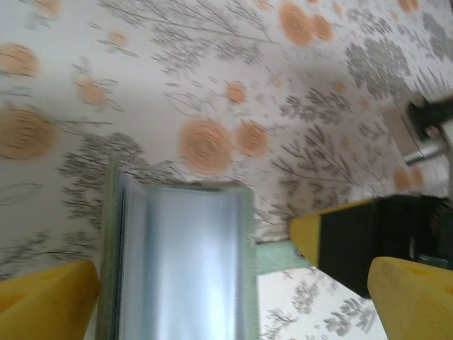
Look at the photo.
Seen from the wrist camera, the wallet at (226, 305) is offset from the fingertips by 0.003m to the left.
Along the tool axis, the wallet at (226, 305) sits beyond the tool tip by 0.046m.
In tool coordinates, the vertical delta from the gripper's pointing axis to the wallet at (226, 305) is 0.077m down.
